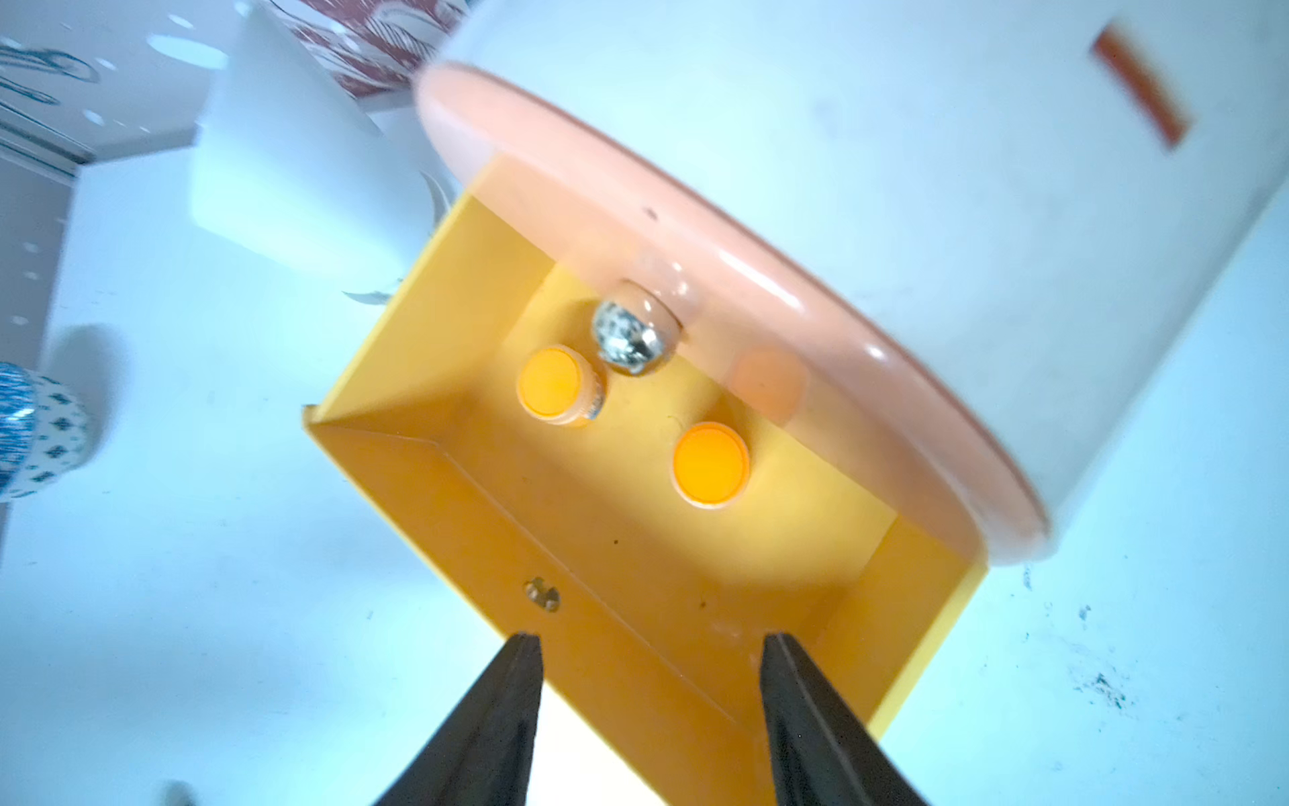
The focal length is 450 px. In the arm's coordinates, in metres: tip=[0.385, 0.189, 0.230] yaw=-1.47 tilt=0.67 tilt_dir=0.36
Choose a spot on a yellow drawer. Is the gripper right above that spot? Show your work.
Yellow drawer: pixel (626, 559)
Where the gripper would land: (701, 564)
Offset right in the picture ≈ -0.036 m
Offset up in the picture ≈ 0.001 m
Picture right, in the arm's axes = (cos(yaw), sin(yaw)) = (cos(-1.47), sin(-1.47)) = (0.101, -0.995)
Picture up, in the arm's axes = (-sin(yaw), cos(yaw)) = (0.995, 0.101)
Move = offset right × picture right + offset up × picture up = -0.036 × (0.101, -0.995) + 0.001 × (0.995, 0.101) = (-0.003, 0.036) m
Goal = tip + move = (0.385, 0.189) + (-0.003, 0.036) = (0.382, 0.225) m
Distance to move = √((-0.003)² + 0.036²) = 0.036 m
Lined up (within 0.02 m)? 0.036 ≥ 0.02, so no
